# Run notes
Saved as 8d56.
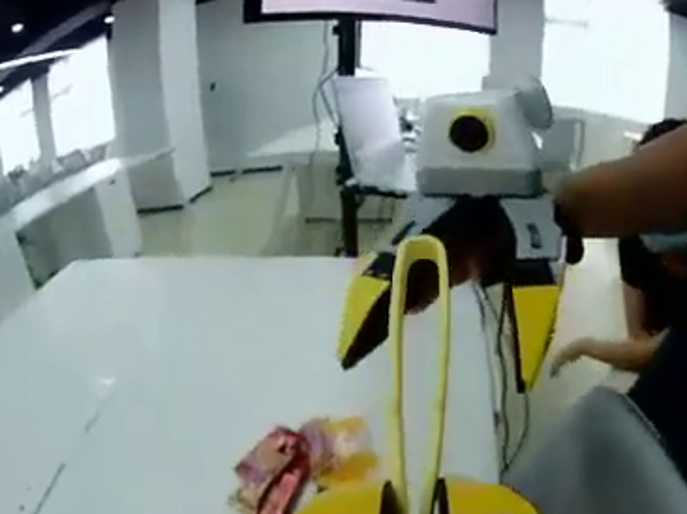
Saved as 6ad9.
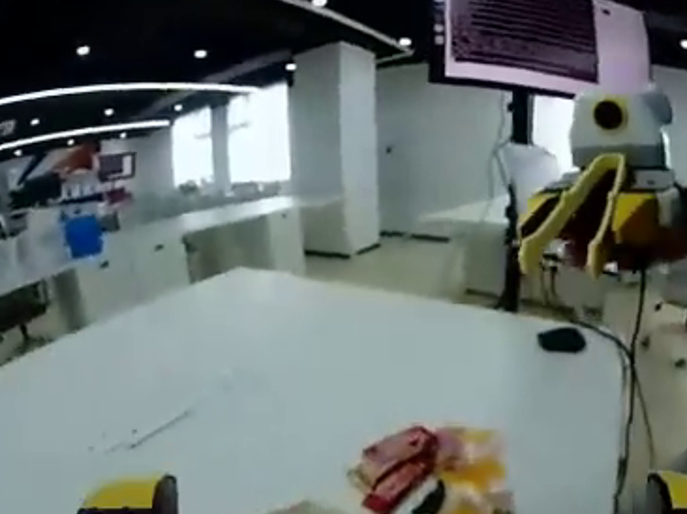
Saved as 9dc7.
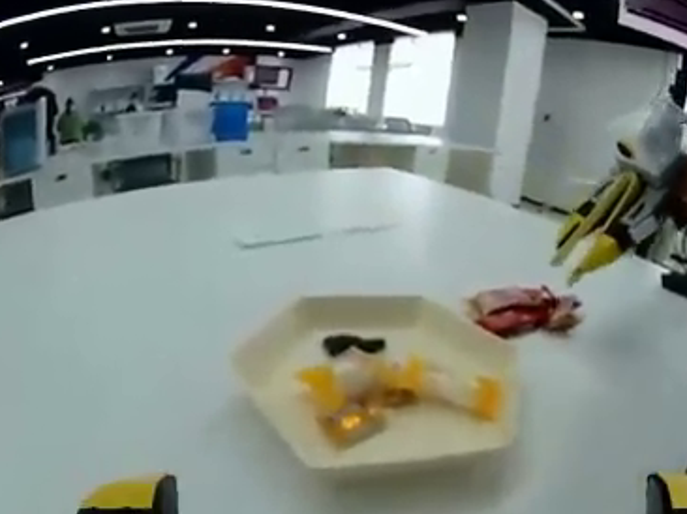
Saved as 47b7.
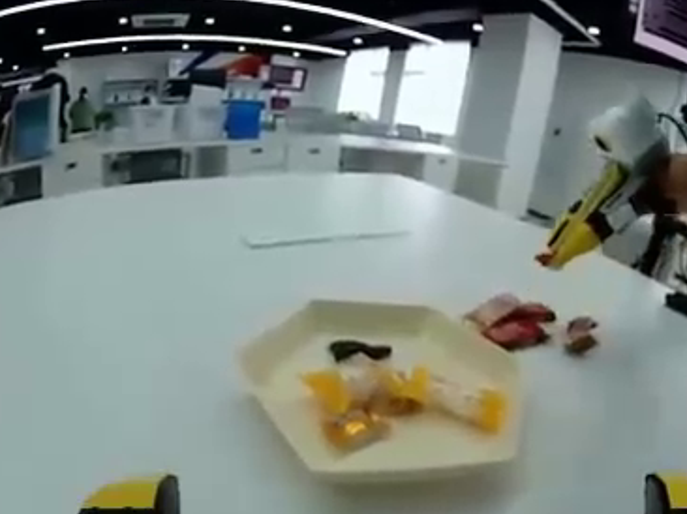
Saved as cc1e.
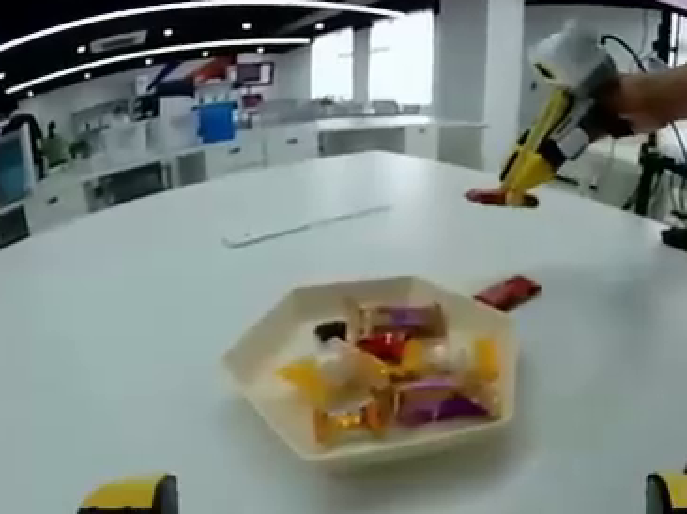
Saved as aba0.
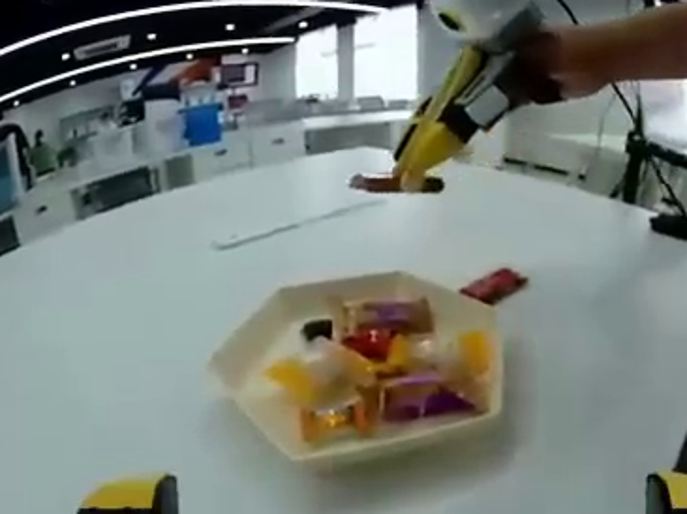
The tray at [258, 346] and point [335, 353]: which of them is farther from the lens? Probably the tray at [258, 346].
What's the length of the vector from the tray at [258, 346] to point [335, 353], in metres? roughly 0.07 m
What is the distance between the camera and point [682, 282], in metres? Around 0.37 m.
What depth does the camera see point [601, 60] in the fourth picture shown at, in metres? Looks like 3.86 m.
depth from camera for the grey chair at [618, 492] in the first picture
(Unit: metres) Around 0.21 m.
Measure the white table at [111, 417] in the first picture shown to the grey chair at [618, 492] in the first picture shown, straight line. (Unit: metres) About 0.64 m apart.
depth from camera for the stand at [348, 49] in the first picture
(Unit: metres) It's about 0.88 m away.
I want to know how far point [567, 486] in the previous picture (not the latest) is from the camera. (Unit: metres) It's roughly 0.17 m from the lens.
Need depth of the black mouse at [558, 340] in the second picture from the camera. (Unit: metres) Somewhere near 0.66 m.
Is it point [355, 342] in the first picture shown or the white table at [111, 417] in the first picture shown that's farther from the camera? That's the white table at [111, 417] in the first picture shown.
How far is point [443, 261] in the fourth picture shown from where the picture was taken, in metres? The depth is 0.60 m.
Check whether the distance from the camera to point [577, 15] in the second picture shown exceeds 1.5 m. no
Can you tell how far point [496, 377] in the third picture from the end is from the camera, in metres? About 0.30 m.
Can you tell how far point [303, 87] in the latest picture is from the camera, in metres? The camera is 6.17 m from point [303, 87] in the latest picture.
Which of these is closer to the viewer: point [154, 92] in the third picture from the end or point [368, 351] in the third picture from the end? Point [368, 351] in the third picture from the end is closer to the camera.
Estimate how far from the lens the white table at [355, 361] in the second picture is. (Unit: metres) Roughly 0.68 m.
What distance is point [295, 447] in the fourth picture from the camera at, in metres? I'd estimate 0.20 m.
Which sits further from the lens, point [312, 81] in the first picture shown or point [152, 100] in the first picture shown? Point [312, 81] in the first picture shown, it's more distant.
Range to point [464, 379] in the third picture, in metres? I'd say 0.29 m.
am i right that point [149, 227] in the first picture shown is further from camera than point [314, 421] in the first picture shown yes
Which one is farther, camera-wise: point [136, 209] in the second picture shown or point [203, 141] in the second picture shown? Point [203, 141] in the second picture shown is further.
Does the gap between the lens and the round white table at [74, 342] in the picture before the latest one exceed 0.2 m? yes
